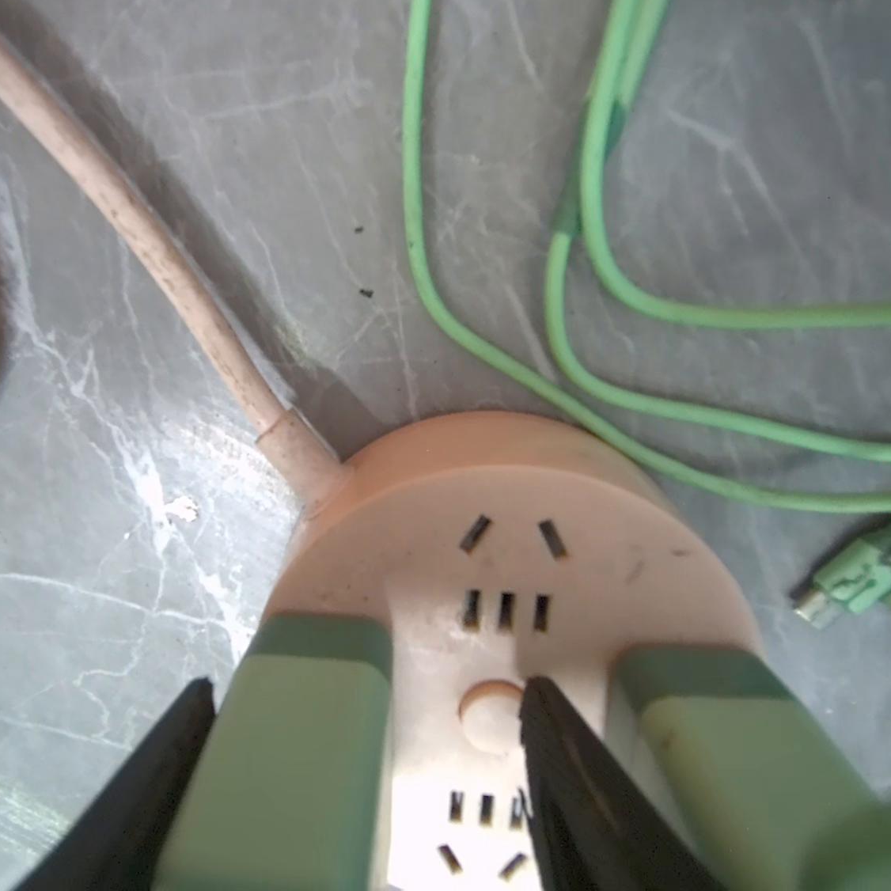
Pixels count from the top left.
<question>Fingertips: closer than 2 cm to the round pink power strip near (517, 533)?</question>
<answer>no</answer>
